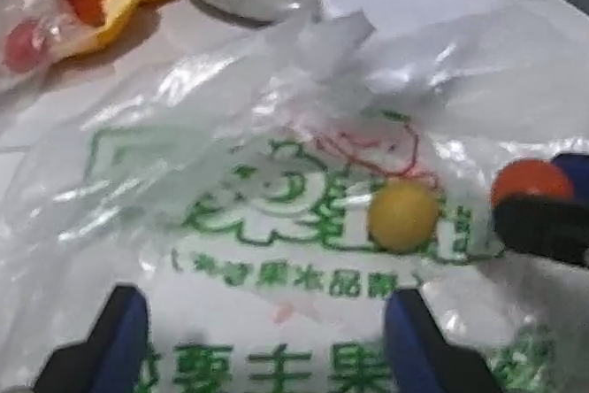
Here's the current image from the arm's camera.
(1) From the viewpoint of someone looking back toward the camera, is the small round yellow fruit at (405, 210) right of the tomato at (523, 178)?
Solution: yes
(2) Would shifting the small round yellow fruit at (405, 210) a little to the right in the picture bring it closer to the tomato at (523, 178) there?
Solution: yes
